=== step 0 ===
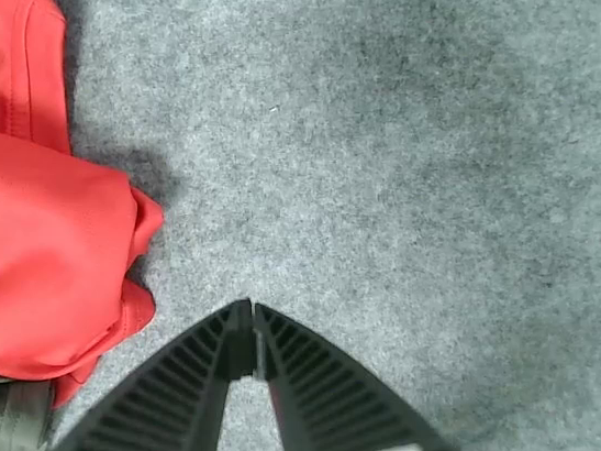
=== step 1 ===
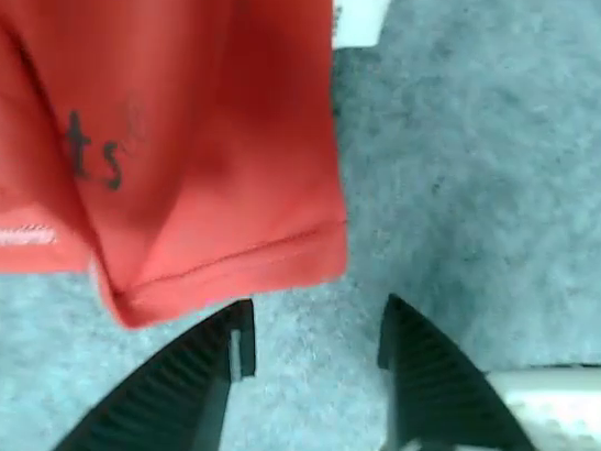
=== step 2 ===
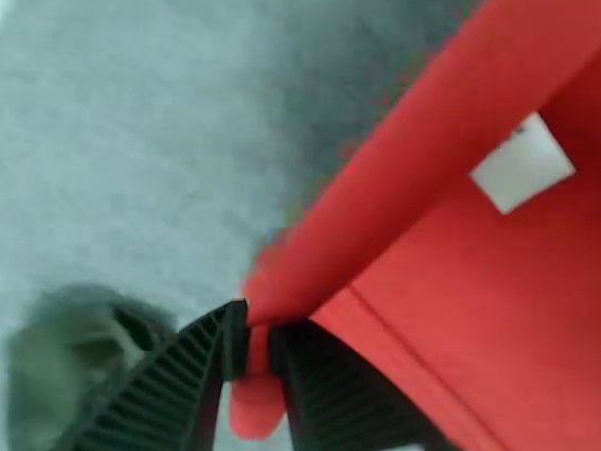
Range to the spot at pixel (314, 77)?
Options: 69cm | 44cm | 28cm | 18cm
18cm
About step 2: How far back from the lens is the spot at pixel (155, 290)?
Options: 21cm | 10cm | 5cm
21cm
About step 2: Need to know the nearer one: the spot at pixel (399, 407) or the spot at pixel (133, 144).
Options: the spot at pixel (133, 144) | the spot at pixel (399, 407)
the spot at pixel (399, 407)
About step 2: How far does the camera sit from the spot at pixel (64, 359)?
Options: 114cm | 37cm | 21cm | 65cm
21cm
